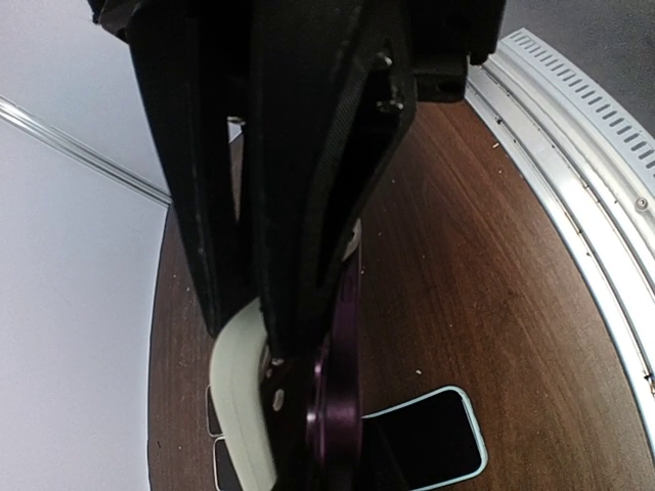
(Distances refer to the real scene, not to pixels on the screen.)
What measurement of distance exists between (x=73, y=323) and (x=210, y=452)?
1.285 feet

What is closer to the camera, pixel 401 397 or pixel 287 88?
pixel 287 88

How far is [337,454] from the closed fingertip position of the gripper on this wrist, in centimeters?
3.3

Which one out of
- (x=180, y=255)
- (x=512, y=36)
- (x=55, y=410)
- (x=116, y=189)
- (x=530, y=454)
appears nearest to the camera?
(x=530, y=454)

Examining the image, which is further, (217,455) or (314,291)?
(217,455)

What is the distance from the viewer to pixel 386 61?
6.2 centimetres

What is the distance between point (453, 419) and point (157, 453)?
0.525 metres

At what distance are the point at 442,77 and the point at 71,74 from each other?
0.846m

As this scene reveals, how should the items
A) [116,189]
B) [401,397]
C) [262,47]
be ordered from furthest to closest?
[116,189] → [401,397] → [262,47]

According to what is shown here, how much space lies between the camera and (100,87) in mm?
586

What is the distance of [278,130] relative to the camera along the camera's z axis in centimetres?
5.1

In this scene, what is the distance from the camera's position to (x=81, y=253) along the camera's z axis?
2.001 feet

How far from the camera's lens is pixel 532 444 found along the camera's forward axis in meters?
0.196

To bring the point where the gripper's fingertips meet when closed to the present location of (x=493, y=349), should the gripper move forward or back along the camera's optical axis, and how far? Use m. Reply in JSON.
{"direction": "forward", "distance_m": 0.151}

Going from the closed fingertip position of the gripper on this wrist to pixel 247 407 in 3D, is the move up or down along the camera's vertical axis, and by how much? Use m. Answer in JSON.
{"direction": "up", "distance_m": 0.023}

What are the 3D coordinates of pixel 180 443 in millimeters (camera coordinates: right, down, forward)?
(-245, 293, 449)

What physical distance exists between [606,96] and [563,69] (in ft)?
0.207

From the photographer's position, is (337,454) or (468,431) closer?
(337,454)

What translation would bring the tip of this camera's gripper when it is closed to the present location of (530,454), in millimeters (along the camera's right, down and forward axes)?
(139, 90, 101)

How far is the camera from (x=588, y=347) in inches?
7.77

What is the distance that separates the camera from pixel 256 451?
63mm

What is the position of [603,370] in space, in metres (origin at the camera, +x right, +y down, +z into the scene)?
(0.188, 0.081, 0.184)

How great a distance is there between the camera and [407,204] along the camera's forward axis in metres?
0.351

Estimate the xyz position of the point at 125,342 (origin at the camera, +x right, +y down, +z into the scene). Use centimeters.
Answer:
(-43.7, 17.7, 60.7)

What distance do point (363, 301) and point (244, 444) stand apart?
28.2 centimetres

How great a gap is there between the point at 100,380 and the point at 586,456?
0.728 metres

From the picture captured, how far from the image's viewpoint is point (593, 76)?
0.253 meters
